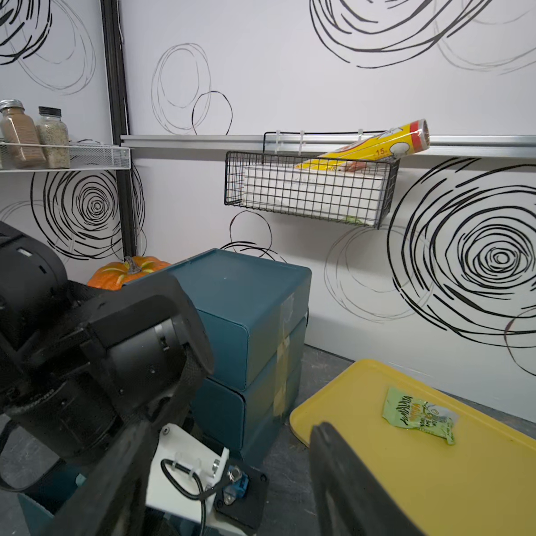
Q1. How far the fingers are from the basket at (341, 190)?
a) 41 centimeters
b) 22 centimeters
A1. a) 41 centimeters

